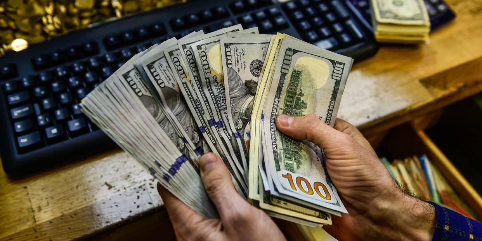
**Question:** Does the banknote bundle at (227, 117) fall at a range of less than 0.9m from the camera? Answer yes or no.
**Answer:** yes

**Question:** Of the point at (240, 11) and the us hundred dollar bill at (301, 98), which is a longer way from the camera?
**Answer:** the point at (240, 11)

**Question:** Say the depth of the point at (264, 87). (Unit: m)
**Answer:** 0.430m

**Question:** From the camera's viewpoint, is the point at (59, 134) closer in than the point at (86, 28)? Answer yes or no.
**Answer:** yes

